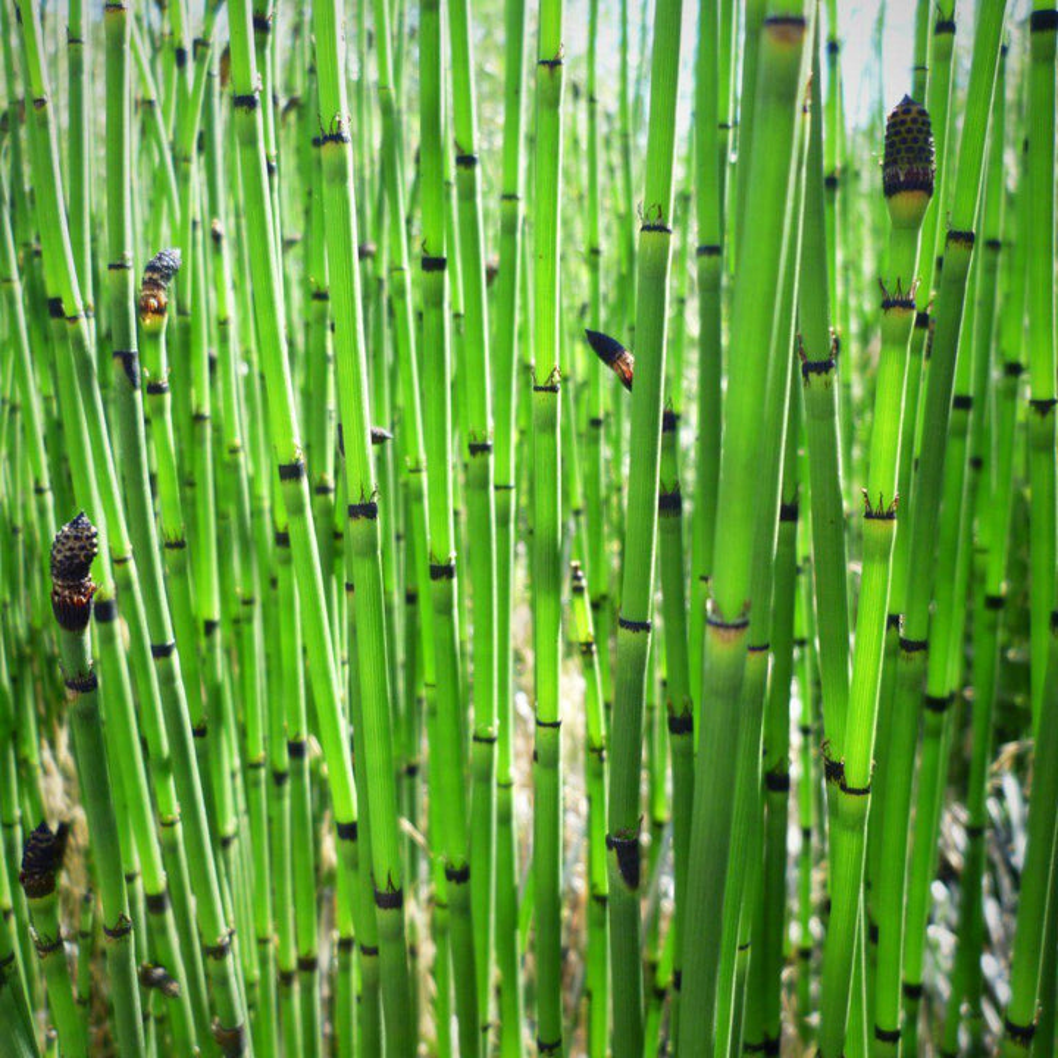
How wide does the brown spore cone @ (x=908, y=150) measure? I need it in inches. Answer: Roughly 0.3 in.
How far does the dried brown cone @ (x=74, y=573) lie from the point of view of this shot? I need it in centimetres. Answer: The dried brown cone @ (x=74, y=573) sits about 26.7 cm away.
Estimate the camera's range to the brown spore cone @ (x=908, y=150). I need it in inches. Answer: 10.1 in.
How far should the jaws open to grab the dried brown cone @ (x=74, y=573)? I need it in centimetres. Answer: Something like 0.7 cm.
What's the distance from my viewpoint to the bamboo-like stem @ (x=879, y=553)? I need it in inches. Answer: Somewhere near 11.0 in.
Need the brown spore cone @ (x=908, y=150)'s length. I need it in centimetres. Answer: It measures roughly 1.7 cm.
